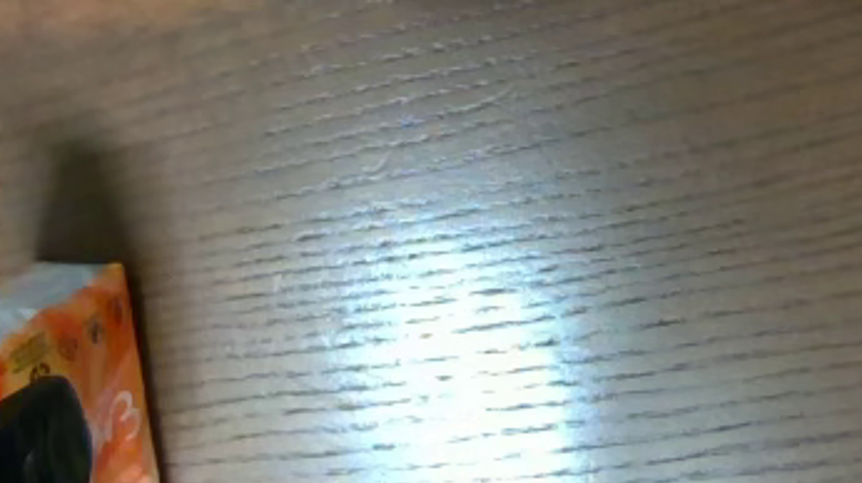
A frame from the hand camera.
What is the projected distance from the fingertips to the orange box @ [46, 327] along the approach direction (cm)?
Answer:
That'd be 5.5 cm.
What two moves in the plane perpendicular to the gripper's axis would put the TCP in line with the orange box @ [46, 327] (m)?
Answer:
Shift 0.084 m to the left and 0.028 m down.
